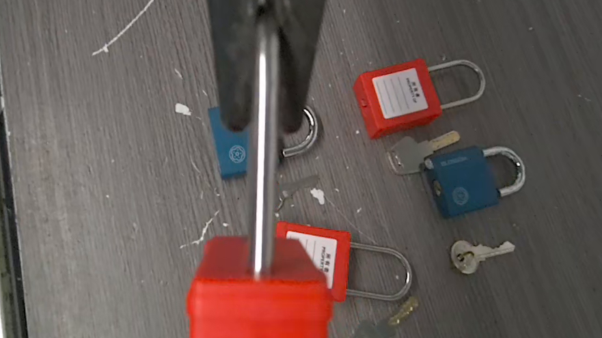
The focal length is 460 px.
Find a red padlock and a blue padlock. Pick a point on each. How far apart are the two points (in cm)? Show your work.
Red padlock: pixel (398, 99), depth ≈ 29.8 cm
Blue padlock: pixel (462, 179), depth ≈ 29.3 cm
Gap across the image ≈ 6.2 cm
Depth gap = 29.8 - 29.3 = 0.5 cm
Total distance = √(gap across the image² + depth gap²) = √(6.2² + 0.5²) = 6.2 cm
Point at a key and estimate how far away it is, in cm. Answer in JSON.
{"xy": [407, 156], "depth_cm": 30.9}
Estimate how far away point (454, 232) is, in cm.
29.9
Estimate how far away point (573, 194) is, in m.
0.308
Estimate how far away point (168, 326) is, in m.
0.280
